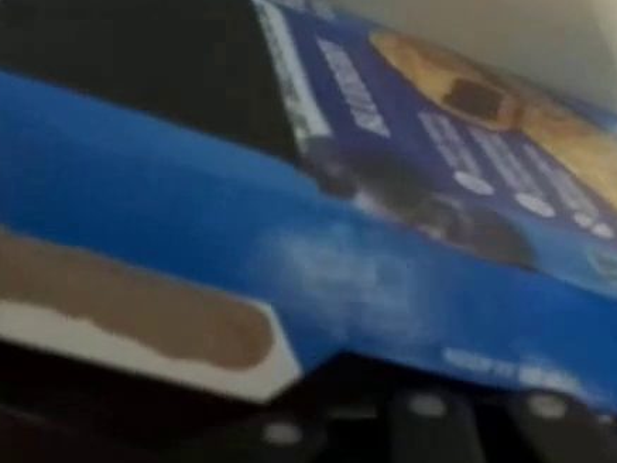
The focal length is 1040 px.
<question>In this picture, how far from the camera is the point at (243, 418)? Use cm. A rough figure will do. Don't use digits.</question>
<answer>twelve centimetres</answer>
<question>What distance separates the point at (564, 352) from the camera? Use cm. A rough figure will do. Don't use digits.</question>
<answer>fourteen centimetres</answer>
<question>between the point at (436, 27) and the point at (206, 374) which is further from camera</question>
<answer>the point at (436, 27)</answer>
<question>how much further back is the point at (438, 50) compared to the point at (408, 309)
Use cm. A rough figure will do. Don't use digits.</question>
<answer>fifteen centimetres</answer>
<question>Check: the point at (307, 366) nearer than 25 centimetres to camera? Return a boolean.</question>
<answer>true</answer>
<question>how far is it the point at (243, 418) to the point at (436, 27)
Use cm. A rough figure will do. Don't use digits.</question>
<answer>eighteen centimetres</answer>
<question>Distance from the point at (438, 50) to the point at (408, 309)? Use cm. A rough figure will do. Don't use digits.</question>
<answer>sixteen centimetres</answer>
